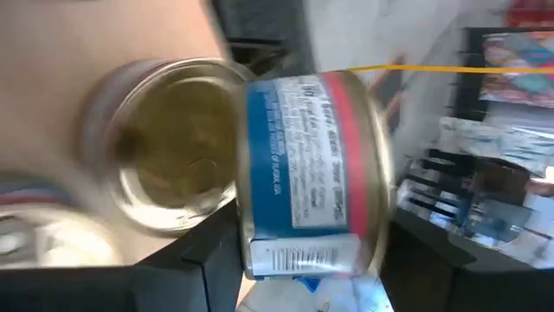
Query: How long does the blue-and-red-labelled tin at (314, 176) measure from end to end?
a) 34mm
b) 18mm
c) 64mm
Result: c) 64mm
Query: Check whether the width of the blue-and-red-labelled tin at (314, 176) is under 80mm.
a) No
b) Yes
Result: b) Yes
